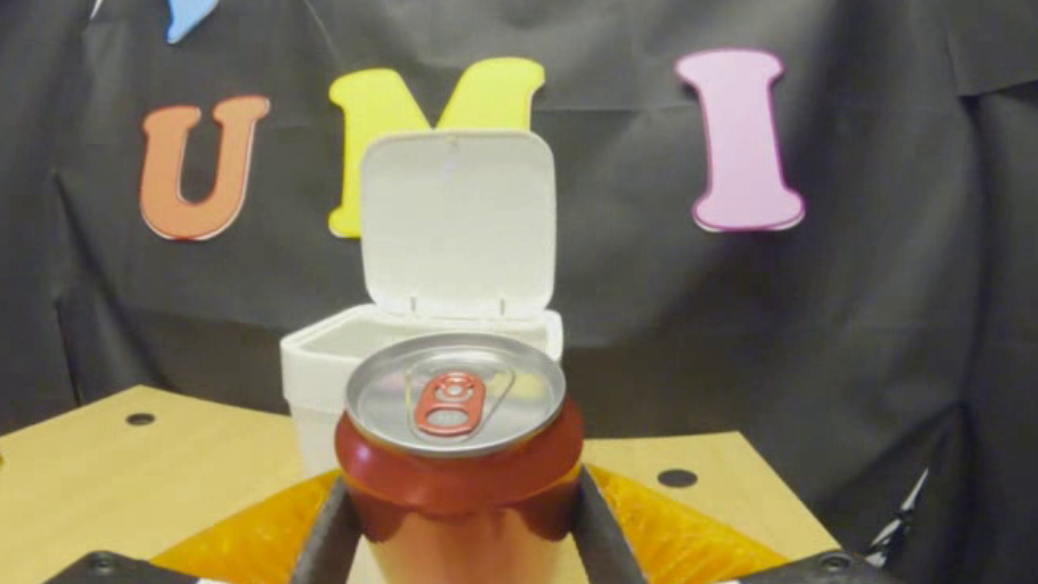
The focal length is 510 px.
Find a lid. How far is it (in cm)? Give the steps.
Position in the image: (458, 182)
Edges: (361, 224), (554, 224)
Apparent size = 554 − 361 = 193 px
Actual size ≈ 19.3 cm
Distance from the camera = focal length × actual size / apparent size = 510 × 19.3 / 193 = 51.0 cm
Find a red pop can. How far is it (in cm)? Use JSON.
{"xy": [458, 434], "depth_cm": 10.3}
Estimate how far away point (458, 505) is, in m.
0.096
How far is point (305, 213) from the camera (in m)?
0.819
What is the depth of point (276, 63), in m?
0.834
